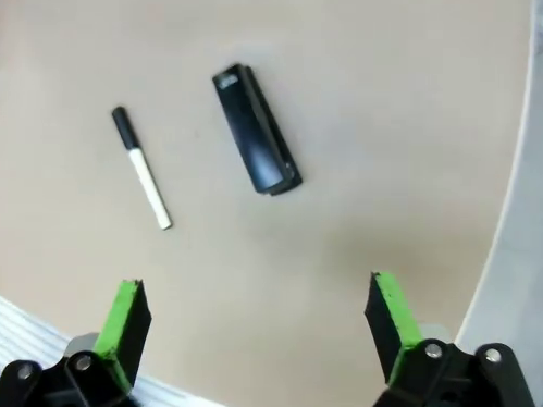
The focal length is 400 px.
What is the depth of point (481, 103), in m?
0.30
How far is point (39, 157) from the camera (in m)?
0.46
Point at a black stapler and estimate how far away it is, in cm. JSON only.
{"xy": [271, 167], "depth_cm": 31.5}
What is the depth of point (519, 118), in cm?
28.9
